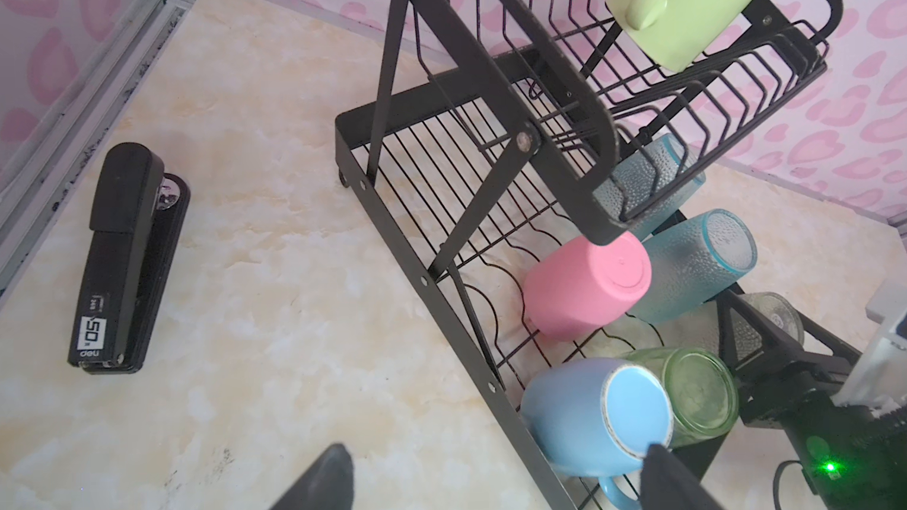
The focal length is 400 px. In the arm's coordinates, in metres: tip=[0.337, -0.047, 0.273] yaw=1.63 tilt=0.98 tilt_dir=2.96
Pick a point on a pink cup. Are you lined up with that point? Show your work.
Pink cup: at (588, 280)
Spot straight below the gripper: (378, 462)
Offset right in the picture ≈ 0.130 m
Offset up in the picture ≈ 0.114 m
Picture right, in the arm's axes = (cos(yaw), sin(yaw)) = (cos(1.63), sin(1.63)) = (-0.059, 0.998)
Picture up, in the arm's axes = (-sin(yaw), cos(yaw)) = (-0.998, -0.059)
Move = offset right × picture right + offset up × picture up = 0.130 × (-0.059, 0.998) + 0.114 × (-0.998, -0.059) = (-0.121, 0.123) m
Target = tip + move = (0.337, -0.047) + (-0.121, 0.123) = (0.216, 0.076) m
Length of the move = √((-0.121)² + 0.123²) = 0.173 m
Lined up (within 0.02 m)? 0.173 ≥ 0.02, so no
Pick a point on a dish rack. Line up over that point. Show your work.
Dish rack: at (497, 164)
Spot straight below the gripper: (378, 462)
Offset right in the picture ≈ 0.020 m
Offset up in the picture ≈ 0.119 m
Picture right, in the arm's axes = (cos(yaw), sin(yaw)) = (cos(1.63), sin(1.63)) = (-0.059, 0.998)
Picture up, in the arm's axes = (-sin(yaw), cos(yaw)) = (-0.998, -0.059)
Move = offset right × picture right + offset up × picture up = 0.020 × (-0.059, 0.998) + 0.119 × (-0.998, -0.059) = (-0.120, 0.013) m
Target = tip + move = (0.337, -0.047) + (-0.120, 0.013) = (0.217, -0.034) m
Length of the move = √((-0.120)² + 0.013²) = 0.121 m
Lined up to begin with (within 0.02 m)? 0.121 ≥ 0.02, so no
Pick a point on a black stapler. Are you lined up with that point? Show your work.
Black stapler: at (142, 197)
Spot straight below the gripper: (378, 462)
Offset right in the picture ≈ -0.187 m
Offset up in the picture ≈ 0.158 m
Picture right, in the arm's axes = (cos(yaw), sin(yaw)) = (cos(1.63), sin(1.63)) = (-0.059, 0.998)
Picture up, in the arm's axes = (-sin(yaw), cos(yaw)) = (-0.998, -0.059)
Move = offset right × picture right + offset up × picture up = -0.187 × (-0.059, 0.998) + 0.158 × (-0.998, -0.059) = (-0.147, -0.196) m
Target = tip + move = (0.337, -0.047) + (-0.147, -0.196) = (0.190, -0.243) m
Length of the move = √((-0.147)² + (-0.196)²) = 0.245 m
Lined up (within 0.02 m)? 0.245 ≥ 0.02, so no
